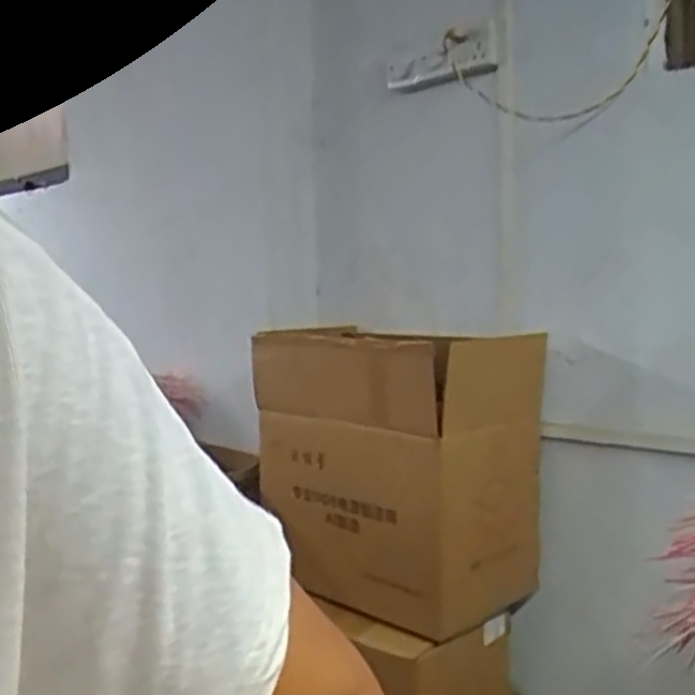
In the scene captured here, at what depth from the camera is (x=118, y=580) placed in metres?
0.255

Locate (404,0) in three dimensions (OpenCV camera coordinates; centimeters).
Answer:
(11.6, -71.1, 163.1)

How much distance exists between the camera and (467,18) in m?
1.534

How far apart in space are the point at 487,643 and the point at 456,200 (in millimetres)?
861

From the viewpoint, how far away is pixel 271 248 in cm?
189.3

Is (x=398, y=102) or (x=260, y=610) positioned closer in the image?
(x=260, y=610)

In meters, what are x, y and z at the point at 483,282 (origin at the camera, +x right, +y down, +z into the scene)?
(0.274, -0.132, 1.602)

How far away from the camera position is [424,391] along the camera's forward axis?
4.372 ft

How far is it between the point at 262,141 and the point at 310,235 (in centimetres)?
24.2

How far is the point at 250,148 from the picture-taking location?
6.131ft

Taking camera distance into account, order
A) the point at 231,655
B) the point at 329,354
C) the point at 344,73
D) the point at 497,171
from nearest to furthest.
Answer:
1. the point at 231,655
2. the point at 329,354
3. the point at 497,171
4. the point at 344,73

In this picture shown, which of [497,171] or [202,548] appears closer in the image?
[202,548]

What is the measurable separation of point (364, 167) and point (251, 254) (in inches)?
13.56

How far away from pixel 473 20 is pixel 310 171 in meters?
0.528

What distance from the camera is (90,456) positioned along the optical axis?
0.245 m

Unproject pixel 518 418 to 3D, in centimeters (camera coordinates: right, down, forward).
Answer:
(33.3, 13.7, 154.2)

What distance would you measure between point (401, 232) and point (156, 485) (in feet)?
4.957

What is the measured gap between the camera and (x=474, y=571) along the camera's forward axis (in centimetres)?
134.1

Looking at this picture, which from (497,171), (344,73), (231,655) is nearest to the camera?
(231,655)

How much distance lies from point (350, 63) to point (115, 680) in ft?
5.500

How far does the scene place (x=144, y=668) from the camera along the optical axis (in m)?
0.262

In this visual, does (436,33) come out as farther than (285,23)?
No

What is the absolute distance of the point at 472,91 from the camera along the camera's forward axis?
155.4cm
